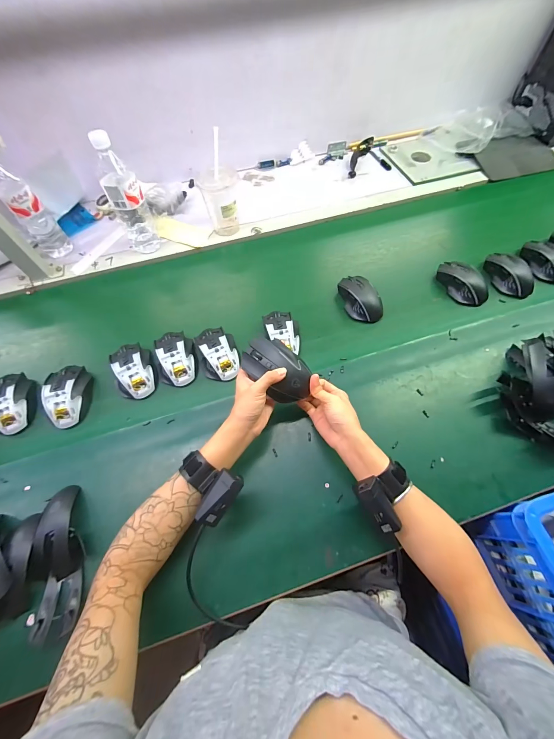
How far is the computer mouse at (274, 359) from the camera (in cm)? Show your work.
Opposite edges: (249, 343), (307, 398)
Physical size ≈ 12.2 cm
Size in pixels = sqrt((307 - 249)^2 + (398 - 343)^2) = 80 px
Focal length ≈ 290 px
Depth = focal length * physical size / size in pixels = 290 * 12.2 / 80 = 44.2 cm
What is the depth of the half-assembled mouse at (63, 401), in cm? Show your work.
Opposite edges: (68, 365), (68, 429)
Physical size ≈ 11.5 cm
Size in pixels = 429 - 365 = 64 px
Depth = focal length * physical size / size in pixels = 290 * 11.5 / 64 = 52.1 cm
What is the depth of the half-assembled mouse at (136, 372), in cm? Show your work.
Opposite edges: (126, 344), (141, 399)
Physical size ≈ 10.7 cm
Size in pixels = sqrt((141 - 126)^2 + (399 - 344)^2) = 57 px
Depth = focal length * physical size / size in pixels = 290 * 10.7 / 57 = 54.4 cm
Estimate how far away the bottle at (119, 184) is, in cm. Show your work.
Opposite edges: (92, 130), (156, 251)
Physical size ≈ 29.2 cm
Size in pixels = sqrt((156 - 92)^2 + (251 - 130)^2) = 137 px
Depth = focal length * physical size / size in pixels = 290 * 29.2 / 137 = 61.8 cm
